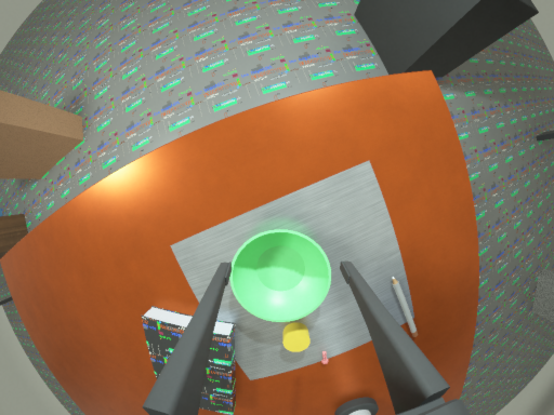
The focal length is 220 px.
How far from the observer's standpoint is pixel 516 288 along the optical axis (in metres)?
1.048

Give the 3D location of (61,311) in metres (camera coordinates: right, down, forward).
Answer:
(-0.510, 0.247, 0.311)

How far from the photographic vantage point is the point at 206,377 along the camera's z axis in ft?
0.886

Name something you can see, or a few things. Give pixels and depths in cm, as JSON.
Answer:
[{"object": "bowl", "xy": [280, 276], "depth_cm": 28.5}, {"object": "book", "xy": [220, 359], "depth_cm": 26.6}, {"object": "cylinder", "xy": [295, 337], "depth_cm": 26.9}, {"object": "pen", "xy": [405, 307], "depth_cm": 27.9}]

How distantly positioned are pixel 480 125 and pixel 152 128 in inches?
79.77

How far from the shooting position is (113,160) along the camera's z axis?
1.045 metres

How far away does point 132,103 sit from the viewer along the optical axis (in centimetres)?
101.9

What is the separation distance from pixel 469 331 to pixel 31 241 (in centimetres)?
100.5

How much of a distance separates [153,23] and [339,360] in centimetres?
187.8

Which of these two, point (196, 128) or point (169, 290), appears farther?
point (196, 128)

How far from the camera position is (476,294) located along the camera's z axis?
286 millimetres

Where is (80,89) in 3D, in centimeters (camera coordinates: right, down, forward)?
(-142.1, -85.7, 101.4)

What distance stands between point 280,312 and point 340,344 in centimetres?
12.6

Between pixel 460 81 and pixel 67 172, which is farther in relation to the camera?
pixel 67 172

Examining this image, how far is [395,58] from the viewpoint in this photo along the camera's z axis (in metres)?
0.851

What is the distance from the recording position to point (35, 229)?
29.9cm

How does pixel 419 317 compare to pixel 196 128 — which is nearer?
pixel 419 317

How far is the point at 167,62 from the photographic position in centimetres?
99.8
